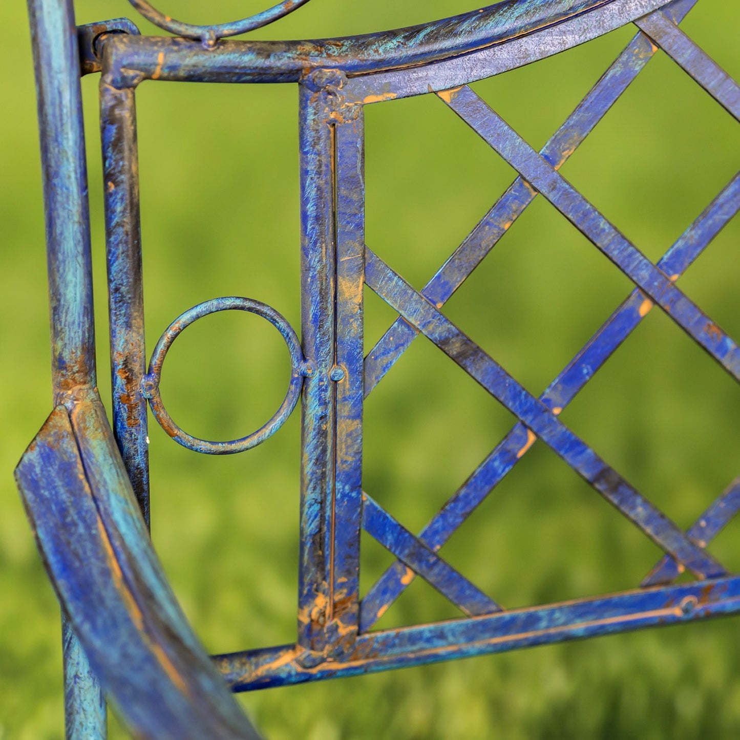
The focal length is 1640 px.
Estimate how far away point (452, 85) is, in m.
0.838
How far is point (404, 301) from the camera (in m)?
0.866
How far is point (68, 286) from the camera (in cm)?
79.8
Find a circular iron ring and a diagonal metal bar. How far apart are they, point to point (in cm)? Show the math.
Circular iron ring: at (277, 416), depth ≈ 84.9 cm
Diagonal metal bar: at (536, 418), depth ≈ 90.8 cm
Offset in the image plane ≈ 14.0 cm
Depth offset = 90.8 - 84.9 = 5.9 cm
Total distance = √(offset in the image plane² + depth offset²) = √(14.0² + 5.9²) = 15.2 cm
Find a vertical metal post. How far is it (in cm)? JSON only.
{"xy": [329, 367], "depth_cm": 86.0}
